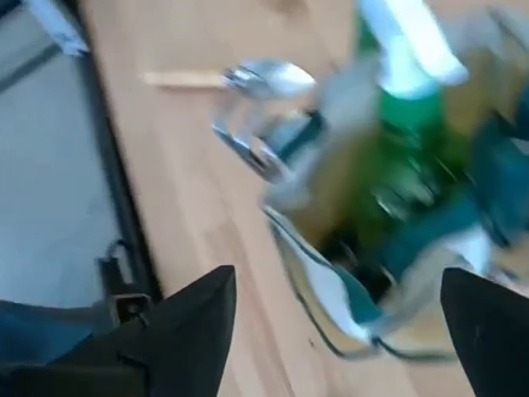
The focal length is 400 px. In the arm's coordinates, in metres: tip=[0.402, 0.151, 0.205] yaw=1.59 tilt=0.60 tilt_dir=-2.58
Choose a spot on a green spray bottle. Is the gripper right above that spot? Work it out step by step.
Green spray bottle: pixel (398, 145)
Where the gripper would land: (393, 282)
Offset right in the image ≈ 0.004 m
Offset up in the image ≈ 0.072 m
Image right, in the arm's axes = (cos(yaw), sin(yaw)) = (cos(1.59), sin(1.59)) = (-0.019, 1.000)
Image up, in the arm's axes = (-sin(yaw), cos(yaw)) = (-1.000, -0.019)
Move = offset right × image right + offset up × image up = 0.004 × (-0.019, 1.000) + 0.072 × (-1.000, -0.019) = (-0.072, 0.003) m
New position = tip + move = (0.402, 0.151) + (-0.072, 0.003) = (0.330, 0.154) m
Length of the move = √((-0.072)² + 0.003²) = 0.072 m
Lined up (within 0.02 m)? 0.072 ≥ 0.02, so no
